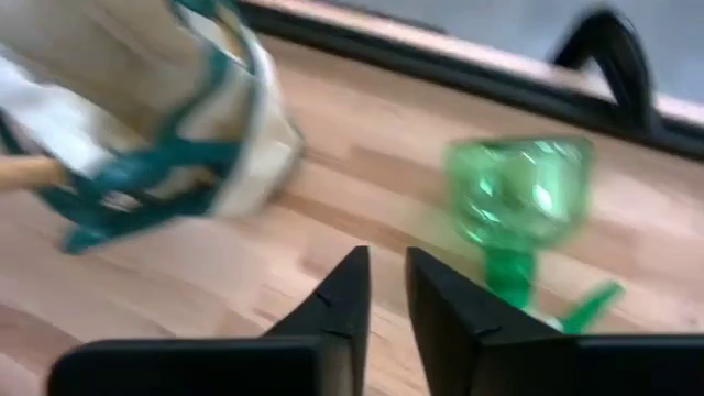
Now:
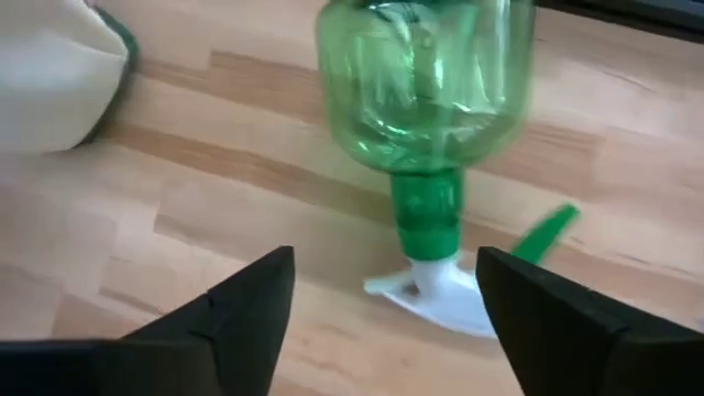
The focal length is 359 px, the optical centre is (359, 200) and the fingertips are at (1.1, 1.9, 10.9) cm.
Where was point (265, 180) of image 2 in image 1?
[384, 241]
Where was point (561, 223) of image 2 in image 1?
[608, 295]
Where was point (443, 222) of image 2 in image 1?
[520, 285]
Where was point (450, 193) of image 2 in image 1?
[526, 264]
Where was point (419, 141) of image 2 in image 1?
[509, 229]
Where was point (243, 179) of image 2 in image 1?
[369, 239]
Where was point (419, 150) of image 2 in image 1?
[508, 234]
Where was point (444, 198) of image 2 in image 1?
[522, 268]
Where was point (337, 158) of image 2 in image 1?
[438, 231]
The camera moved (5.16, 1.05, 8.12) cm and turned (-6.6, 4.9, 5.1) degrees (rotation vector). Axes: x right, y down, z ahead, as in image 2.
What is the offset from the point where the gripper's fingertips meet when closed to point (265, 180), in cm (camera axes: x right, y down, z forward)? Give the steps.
Match in image 1: (384, 241)
Lens distortion: small
Without the rotation = (384, 241) rotated by (6.6, -4.9, -5.1) degrees = (355, 198)
Parallax in x = 355 - 265 = 90 px
Pixels from centre = 355 - 359 = -4 px
Depth = (focal length × move right - pixels from centre × move ahead) / parallax = (359 × 5.16 - (-4) × 8.12) / 90 = (1852.44 - (-32.48)) / 90 = 1884.92 / 90 = 20.9 cm
Right of the camera = (x - centre x) × depth / focal length = (265 - 359) × 20.9 / 359 = -5.5 cm
Down from the camera = (y - centre y) × depth / focal length = (180 - 200) × 20.9 / 359 = -1.2 cm
Offset = (right, down, depth) - fingertips = (-5.5, -1.2, 20.9) - (1.1, 1.9, 10.9) = (-6.6, -3.1, 10.0) cm
Would the fingertips close on that exact spot? no
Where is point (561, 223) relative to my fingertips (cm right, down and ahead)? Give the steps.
Match in image 1: (608, 295)
Lens distortion: small
Without the rotation = (608, 295) rotated by (6.6, -4.9, -5.1) degrees = (566, 229)
Parallax in y = 229 - 223 = 6 px, too small to triangulate
Depth by eye ≈ 19.0 cm
Right of the camera = (x - centre x) × depth / focal length = (561 - 359) × 19.0 / 359 = 10.7 cm
Down from the camera = (y - centre y) × depth / focal length = (223 - 200) × 19.0 / 359 = 1.2 cm
Offset = (right, down, depth) - fingertips = (10.7, 1.2, 19.0) - (1.1, 1.9, 10.9) = (9.6, -0.7, 8.1) cm
Would the fingertips close on that exact spot? no
